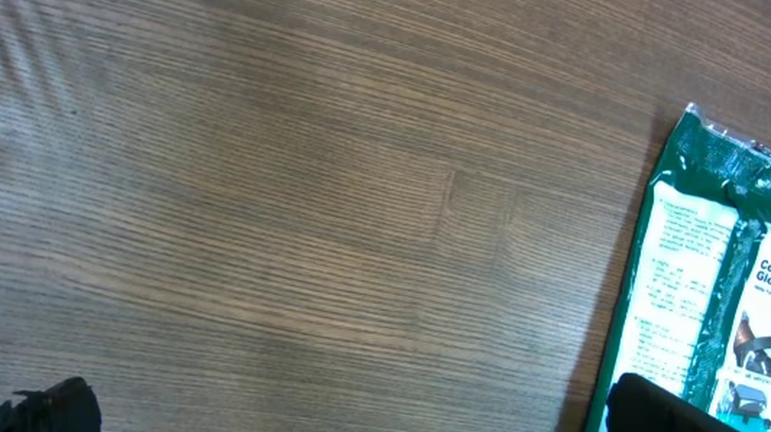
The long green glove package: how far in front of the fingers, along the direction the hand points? 15.6 cm.
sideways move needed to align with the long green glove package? 20.6 cm right.
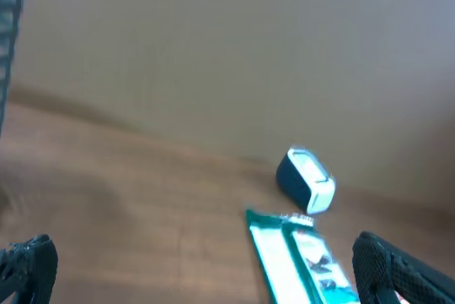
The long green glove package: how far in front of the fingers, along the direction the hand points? 18.5 cm.
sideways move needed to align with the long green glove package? 12.8 cm right.
